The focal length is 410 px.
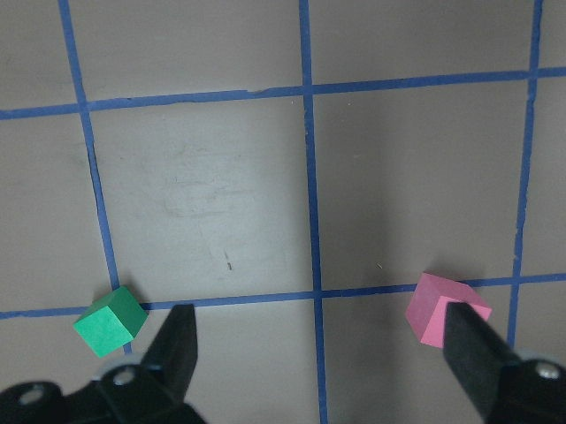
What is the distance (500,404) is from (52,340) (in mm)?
554

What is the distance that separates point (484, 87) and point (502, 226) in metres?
0.16

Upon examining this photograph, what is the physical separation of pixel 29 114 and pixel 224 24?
22.8 cm

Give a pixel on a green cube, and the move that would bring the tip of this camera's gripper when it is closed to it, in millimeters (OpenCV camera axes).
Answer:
(110, 321), offset (-204, 80, 286)

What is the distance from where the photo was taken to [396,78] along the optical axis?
434 mm

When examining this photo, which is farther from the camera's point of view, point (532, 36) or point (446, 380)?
point (446, 380)

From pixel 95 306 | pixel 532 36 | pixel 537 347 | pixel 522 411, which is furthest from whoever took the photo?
pixel 537 347

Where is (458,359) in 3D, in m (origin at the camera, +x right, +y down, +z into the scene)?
(0.054, 0.048, 0.132)

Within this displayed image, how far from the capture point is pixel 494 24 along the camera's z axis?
422 mm

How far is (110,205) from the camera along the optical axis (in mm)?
464

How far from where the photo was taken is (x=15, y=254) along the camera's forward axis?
47.8 cm

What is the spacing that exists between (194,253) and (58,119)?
0.20 m

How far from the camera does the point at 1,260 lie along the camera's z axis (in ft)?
1.57

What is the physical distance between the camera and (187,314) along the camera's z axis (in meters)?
0.13

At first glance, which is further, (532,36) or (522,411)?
(532,36)

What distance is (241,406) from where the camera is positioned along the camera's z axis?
0.54m

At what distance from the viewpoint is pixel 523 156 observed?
0.46m

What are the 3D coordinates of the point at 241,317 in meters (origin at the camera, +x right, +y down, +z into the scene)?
(-0.059, 0.130, 0.504)
